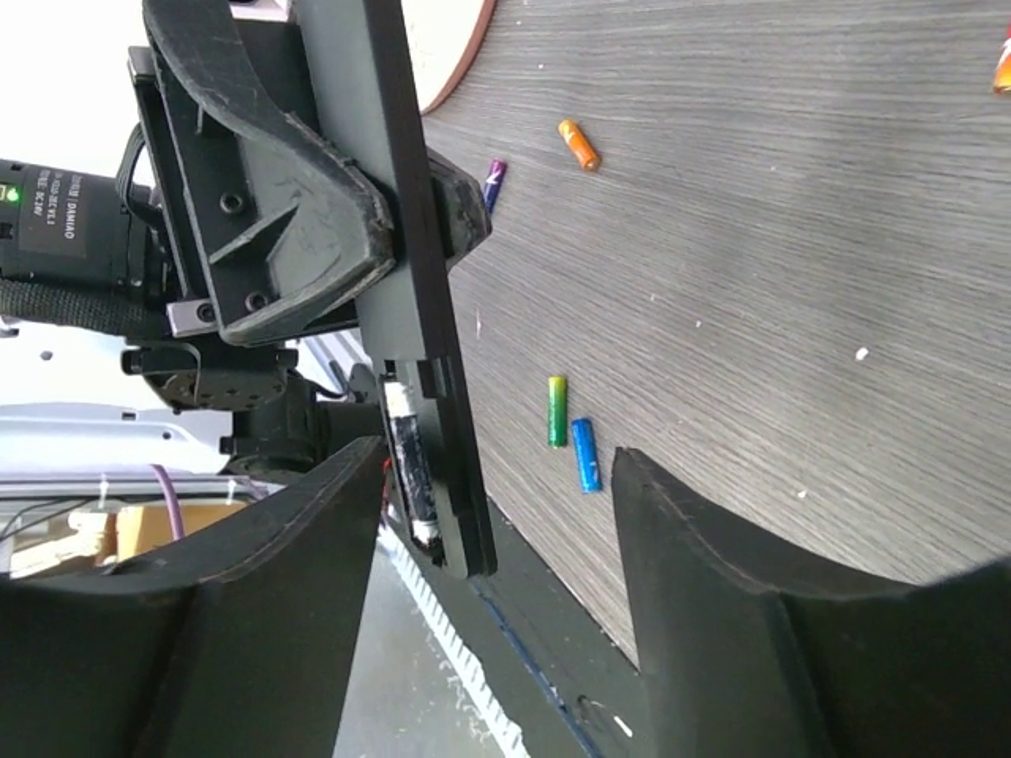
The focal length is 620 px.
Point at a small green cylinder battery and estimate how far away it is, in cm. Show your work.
Pixel: (556, 382)
Edges: (557, 376), (557, 447)
Span in the image = 447 - 376 = 71 px
Real span ~ 4.3 cm
Depth = focal length * real span / span in the image = 620 * 4.3 / 71 = 37.5 cm
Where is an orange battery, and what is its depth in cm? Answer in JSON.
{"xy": [571, 133], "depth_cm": 38.1}
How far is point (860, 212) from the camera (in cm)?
24.6
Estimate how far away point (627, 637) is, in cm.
32.4
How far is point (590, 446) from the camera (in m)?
0.351
